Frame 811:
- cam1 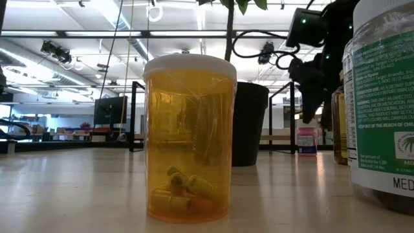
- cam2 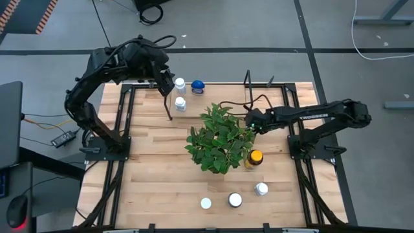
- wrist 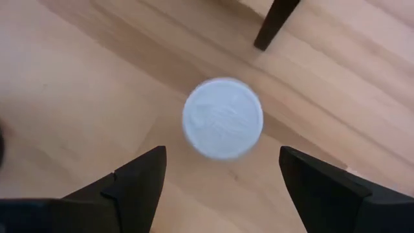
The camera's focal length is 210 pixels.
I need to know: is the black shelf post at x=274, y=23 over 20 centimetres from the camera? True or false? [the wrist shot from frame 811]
False

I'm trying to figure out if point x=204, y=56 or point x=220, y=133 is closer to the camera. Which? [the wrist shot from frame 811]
Point x=220, y=133

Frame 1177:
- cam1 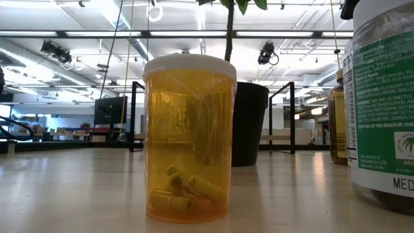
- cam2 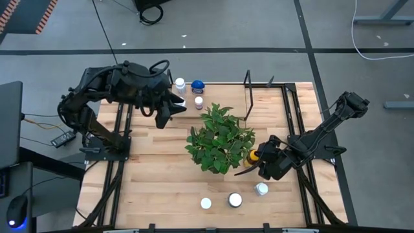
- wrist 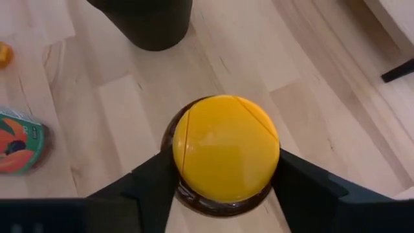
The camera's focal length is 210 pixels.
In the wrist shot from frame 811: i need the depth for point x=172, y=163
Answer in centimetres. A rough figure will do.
18 centimetres

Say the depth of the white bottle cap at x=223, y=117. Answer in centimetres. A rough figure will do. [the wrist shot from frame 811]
10 centimetres

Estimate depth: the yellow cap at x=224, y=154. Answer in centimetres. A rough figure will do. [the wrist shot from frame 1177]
9 centimetres

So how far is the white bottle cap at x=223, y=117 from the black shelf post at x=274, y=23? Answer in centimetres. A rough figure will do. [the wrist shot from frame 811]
8 centimetres

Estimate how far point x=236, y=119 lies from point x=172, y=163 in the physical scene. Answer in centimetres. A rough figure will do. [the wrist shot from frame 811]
10 centimetres

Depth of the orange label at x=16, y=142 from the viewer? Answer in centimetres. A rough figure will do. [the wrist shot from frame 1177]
18 centimetres

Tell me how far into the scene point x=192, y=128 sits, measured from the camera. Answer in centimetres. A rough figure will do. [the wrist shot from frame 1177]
9 centimetres

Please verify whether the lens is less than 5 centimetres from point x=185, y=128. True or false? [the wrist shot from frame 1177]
False

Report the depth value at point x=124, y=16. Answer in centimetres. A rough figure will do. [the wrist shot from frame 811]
18 centimetres

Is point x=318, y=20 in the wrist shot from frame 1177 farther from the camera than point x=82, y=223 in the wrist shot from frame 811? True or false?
True

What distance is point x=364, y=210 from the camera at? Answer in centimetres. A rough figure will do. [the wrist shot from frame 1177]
5 centimetres

